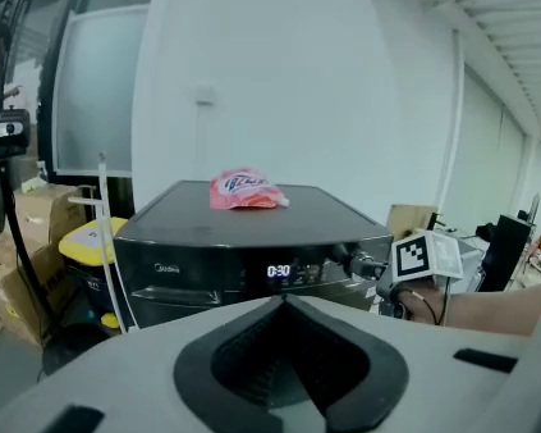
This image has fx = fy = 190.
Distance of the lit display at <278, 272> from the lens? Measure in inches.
Estimated at 13.6 in.
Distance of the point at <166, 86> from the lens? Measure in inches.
Estimated at 30.2 in.
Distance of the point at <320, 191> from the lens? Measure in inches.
Estimated at 30.2 in.
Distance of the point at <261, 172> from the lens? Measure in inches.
Estimated at 40.6 in.
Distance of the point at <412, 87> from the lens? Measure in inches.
Estimated at 39.8 in.
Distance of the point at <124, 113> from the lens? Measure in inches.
Estimated at 39.7 in.
